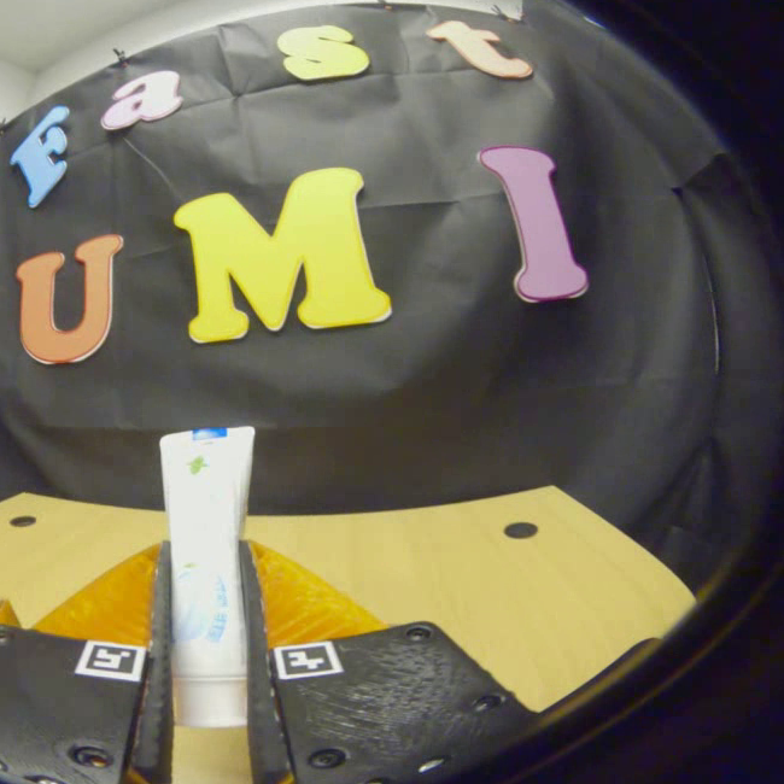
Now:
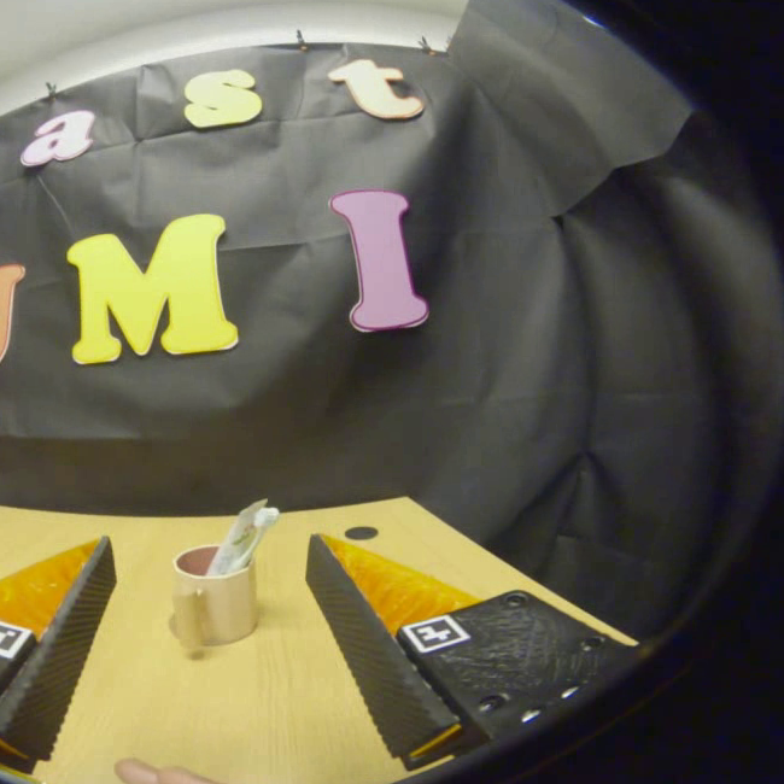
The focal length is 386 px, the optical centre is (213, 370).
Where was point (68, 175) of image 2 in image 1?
[161, 135]
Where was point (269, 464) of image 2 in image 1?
[421, 454]
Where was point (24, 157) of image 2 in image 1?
[105, 121]
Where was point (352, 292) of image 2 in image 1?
[515, 256]
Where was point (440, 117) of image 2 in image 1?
[551, 80]
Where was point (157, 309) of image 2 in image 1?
[291, 276]
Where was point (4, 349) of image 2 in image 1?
[106, 329]
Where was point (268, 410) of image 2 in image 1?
[427, 393]
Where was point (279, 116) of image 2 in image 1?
[389, 70]
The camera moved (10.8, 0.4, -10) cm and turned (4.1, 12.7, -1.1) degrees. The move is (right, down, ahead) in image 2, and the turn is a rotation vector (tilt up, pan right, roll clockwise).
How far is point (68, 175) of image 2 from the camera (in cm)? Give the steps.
Match in image 1: (161, 135)
Lens distortion: too large to triangulate
Depth by eye: about 86.5 cm
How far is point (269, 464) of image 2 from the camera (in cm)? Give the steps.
Match in image 1: (421, 454)
Lens distortion: too large to triangulate
Depth by eye: about 70.1 cm
